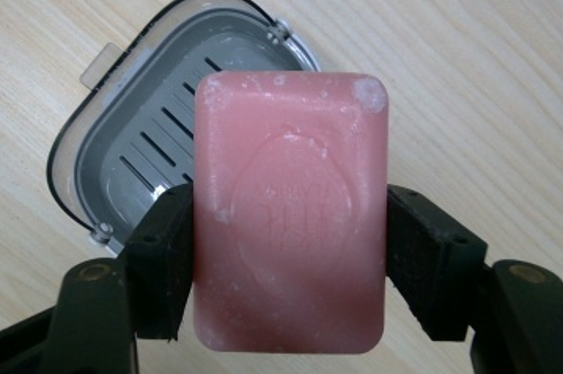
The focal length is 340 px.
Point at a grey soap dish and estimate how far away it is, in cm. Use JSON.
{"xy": [120, 159], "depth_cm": 17.6}
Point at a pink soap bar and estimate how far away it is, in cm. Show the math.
Position in the image: (291, 157)
Opposite edges: (288, 352), (292, 73)
Size in the image = sqrt((292 - 288)^2 + (352 - 73)^2) = 279 px
Actual size ≈ 7.2 cm
Depth = focal length * actual size / size in the image = 340 * 7.2 / 279 = 8.8 cm
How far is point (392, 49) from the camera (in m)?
0.20
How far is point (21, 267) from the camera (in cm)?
20.9
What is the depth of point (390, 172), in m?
0.21
